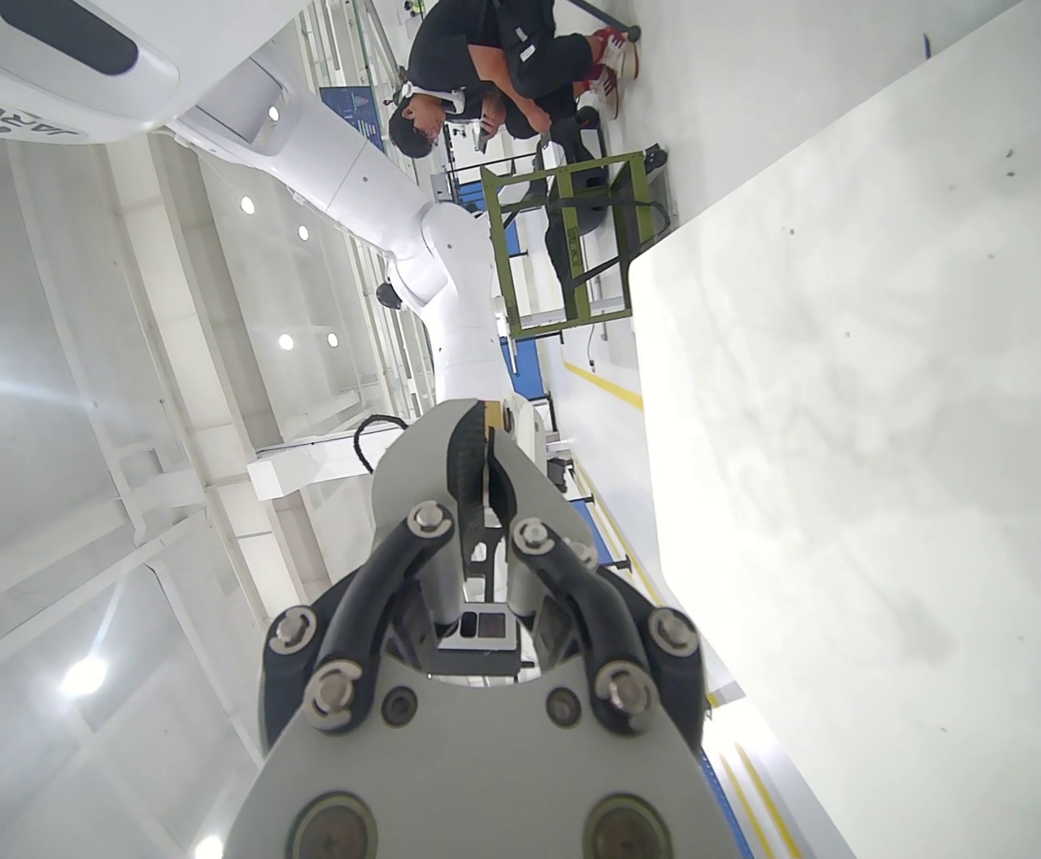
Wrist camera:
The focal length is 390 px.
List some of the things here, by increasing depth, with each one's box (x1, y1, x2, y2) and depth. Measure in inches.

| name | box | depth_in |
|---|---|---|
| red white sneaker | [594, 28, 639, 81] | 64.3 |
| green metal frame | [480, 151, 654, 340] | 66.3 |
| red white sneaker | [589, 66, 621, 120] | 72.7 |

